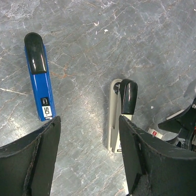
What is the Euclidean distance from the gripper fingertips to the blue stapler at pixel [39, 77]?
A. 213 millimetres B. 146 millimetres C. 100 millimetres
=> B
